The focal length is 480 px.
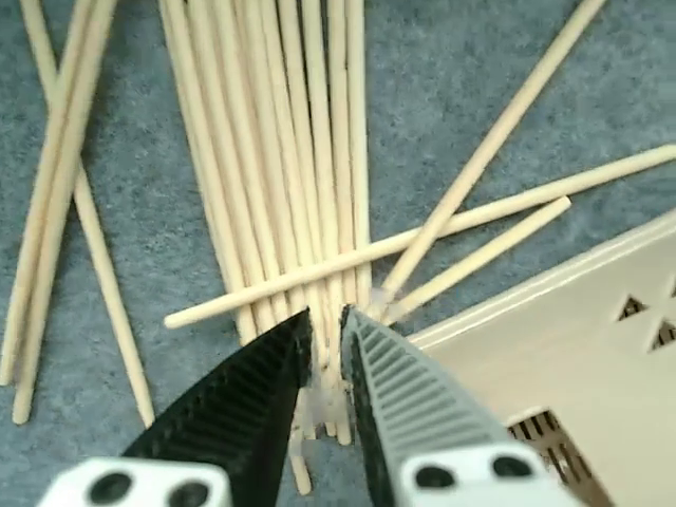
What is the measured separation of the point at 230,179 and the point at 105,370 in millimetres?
96

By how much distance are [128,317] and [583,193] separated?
0.169m

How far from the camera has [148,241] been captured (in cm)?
17.1

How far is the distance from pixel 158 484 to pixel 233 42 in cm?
12.0

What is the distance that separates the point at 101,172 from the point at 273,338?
0.296 ft

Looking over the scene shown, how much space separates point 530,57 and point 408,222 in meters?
0.064

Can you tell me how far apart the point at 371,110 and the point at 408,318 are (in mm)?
77

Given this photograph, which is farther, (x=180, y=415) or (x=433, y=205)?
(x=433, y=205)

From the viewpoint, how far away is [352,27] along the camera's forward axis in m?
0.145

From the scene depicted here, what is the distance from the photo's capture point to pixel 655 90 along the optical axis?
0.500 ft

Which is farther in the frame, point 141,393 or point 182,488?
point 141,393

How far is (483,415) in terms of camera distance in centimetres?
8.8

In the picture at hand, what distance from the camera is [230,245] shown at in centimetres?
16.3

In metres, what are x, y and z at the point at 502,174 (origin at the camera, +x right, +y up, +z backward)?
(0.057, 0.024, -0.162)

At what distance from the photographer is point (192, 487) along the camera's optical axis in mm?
72

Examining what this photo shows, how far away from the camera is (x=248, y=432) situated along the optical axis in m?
0.089

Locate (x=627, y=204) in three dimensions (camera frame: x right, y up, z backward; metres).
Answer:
(0.102, 0.015, -0.166)

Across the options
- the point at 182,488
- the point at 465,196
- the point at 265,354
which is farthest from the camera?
the point at 465,196

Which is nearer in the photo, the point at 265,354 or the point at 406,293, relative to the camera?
the point at 265,354

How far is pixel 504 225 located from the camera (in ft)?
0.553

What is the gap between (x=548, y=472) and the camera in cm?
7.3

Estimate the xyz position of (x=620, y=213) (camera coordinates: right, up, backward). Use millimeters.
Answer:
(100, 11, -167)

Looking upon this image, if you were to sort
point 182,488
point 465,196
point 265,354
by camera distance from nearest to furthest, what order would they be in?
point 182,488, point 265,354, point 465,196
